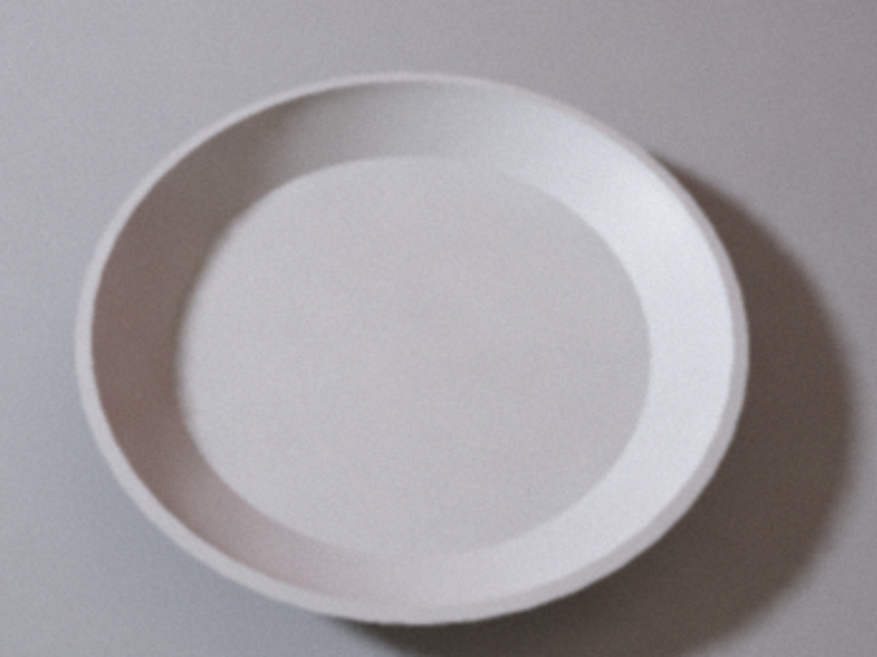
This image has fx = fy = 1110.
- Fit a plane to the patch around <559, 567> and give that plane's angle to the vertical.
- 47°
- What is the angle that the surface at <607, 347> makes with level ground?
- 0°
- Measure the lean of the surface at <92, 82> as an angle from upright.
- 90°
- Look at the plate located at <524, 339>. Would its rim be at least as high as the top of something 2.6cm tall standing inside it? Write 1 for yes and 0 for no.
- 0
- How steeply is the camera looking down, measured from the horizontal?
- 55°
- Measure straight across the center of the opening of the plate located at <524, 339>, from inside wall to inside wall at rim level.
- 14.8cm
